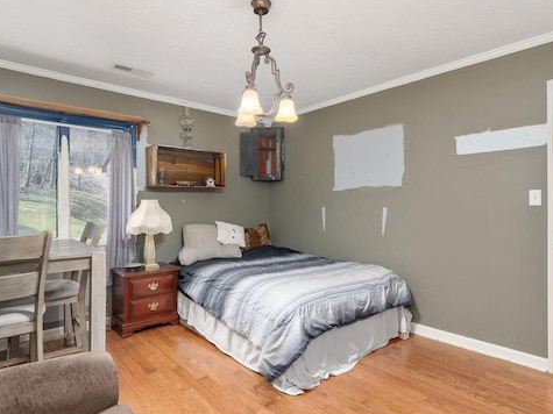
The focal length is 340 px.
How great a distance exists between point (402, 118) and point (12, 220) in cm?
357

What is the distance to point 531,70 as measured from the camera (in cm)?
254

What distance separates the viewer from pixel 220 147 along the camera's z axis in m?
4.21

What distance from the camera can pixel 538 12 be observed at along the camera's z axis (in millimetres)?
2160

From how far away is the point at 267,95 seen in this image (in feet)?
12.2

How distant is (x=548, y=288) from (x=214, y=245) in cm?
298

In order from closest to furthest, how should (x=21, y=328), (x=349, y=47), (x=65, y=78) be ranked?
(x=21, y=328), (x=349, y=47), (x=65, y=78)

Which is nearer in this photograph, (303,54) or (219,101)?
(303,54)

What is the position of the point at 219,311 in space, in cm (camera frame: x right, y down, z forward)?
(-46, 83, 269)

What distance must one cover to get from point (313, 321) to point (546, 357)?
1724 mm

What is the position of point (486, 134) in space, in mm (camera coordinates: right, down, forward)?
(1688, -586, 2767)

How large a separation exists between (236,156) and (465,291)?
2.91 meters

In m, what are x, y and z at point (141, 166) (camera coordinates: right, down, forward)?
(-1.44, -0.43, 3.58)

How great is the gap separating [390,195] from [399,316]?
1.14 meters

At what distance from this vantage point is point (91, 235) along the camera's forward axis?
2.85m

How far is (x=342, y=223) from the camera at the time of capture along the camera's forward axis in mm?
3800

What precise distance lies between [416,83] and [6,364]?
3.76 meters

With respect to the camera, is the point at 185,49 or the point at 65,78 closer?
the point at 185,49

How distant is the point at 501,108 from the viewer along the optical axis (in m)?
2.69

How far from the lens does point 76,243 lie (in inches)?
106

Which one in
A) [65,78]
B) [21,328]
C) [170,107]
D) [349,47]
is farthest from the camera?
[170,107]

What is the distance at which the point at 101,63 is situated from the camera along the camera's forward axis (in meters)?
2.88

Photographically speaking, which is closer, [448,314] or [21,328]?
[21,328]
